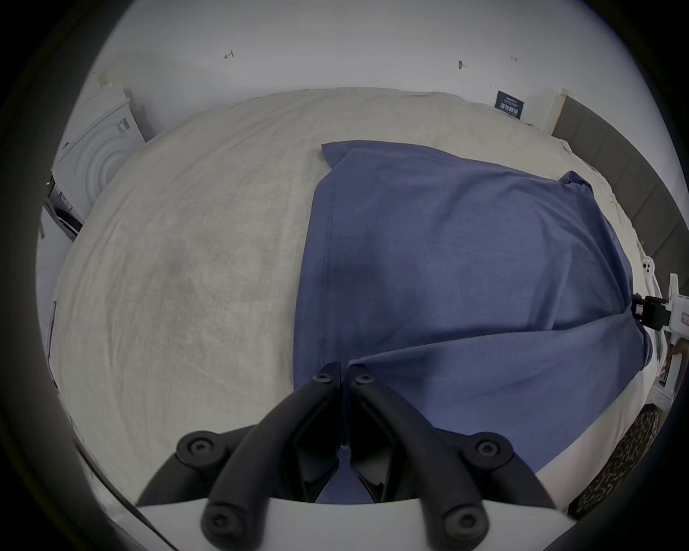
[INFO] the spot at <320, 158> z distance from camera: 21.9 centimeters
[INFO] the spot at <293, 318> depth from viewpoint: 13.0 centimeters
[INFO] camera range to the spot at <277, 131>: 28.1 centimeters
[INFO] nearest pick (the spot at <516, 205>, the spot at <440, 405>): the spot at <440, 405>
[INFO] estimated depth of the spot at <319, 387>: 8.1 centimeters
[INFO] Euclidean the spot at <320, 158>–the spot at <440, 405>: 26.9 centimeters
